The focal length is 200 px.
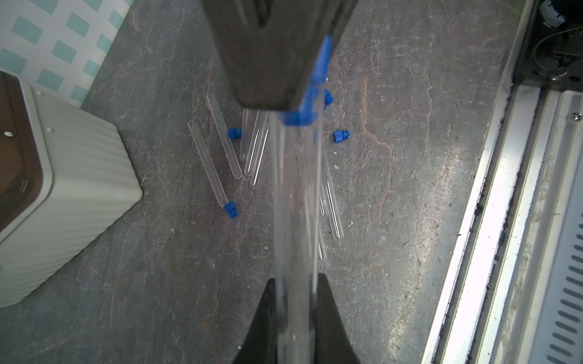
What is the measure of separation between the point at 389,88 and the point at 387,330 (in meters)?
0.29

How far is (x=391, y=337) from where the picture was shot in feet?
0.78

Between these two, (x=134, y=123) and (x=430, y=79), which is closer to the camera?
(x=430, y=79)

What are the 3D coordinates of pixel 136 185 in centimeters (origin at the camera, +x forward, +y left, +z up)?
(34.1, 26.5, -1.4)

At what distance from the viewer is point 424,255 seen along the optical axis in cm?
24.3

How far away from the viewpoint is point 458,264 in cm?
23.4

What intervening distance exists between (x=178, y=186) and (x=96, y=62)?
0.38 m

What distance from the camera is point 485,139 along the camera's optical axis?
0.820 ft

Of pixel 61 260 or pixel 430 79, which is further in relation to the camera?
pixel 61 260

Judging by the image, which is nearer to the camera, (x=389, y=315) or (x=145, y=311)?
(x=389, y=315)

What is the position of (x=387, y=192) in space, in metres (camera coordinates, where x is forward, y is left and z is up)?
(0.264, -0.121, -0.018)

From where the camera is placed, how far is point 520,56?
253mm

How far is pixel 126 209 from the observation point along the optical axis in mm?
337

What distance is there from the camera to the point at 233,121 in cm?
33.6

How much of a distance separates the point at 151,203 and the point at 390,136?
0.39 m

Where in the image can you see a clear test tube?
(294, 220)

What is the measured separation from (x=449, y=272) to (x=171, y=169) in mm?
421

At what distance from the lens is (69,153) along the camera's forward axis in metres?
0.27

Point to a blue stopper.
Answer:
(230, 209)
